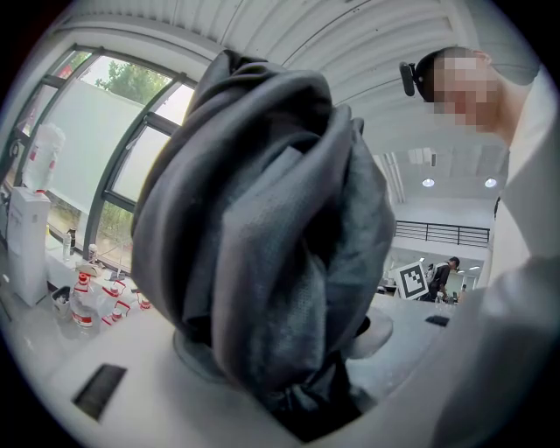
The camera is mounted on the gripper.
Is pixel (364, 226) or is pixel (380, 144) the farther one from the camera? pixel (380, 144)
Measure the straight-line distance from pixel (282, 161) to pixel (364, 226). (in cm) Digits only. 6.6
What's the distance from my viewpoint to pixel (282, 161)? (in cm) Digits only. 6.8
